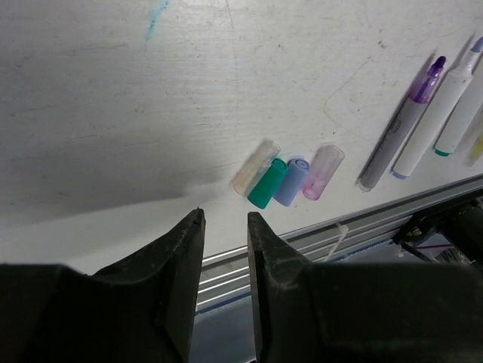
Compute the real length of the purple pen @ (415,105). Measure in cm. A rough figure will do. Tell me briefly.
The span of the purple pen @ (415,105) along its longest direction is 10 cm.

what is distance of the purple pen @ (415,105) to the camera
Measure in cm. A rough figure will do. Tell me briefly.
The distance from the camera to the purple pen @ (415,105) is 17 cm.

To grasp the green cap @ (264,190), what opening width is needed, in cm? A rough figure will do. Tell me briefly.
To fit around the green cap @ (264,190), the fingers should spread 1 cm.

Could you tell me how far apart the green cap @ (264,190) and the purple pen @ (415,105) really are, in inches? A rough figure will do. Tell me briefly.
The green cap @ (264,190) and the purple pen @ (415,105) are 4 in apart.

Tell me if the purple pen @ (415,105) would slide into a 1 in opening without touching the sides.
Yep.

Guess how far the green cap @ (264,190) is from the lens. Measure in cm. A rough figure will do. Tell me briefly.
The camera sees the green cap @ (264,190) at a depth of 17 cm.

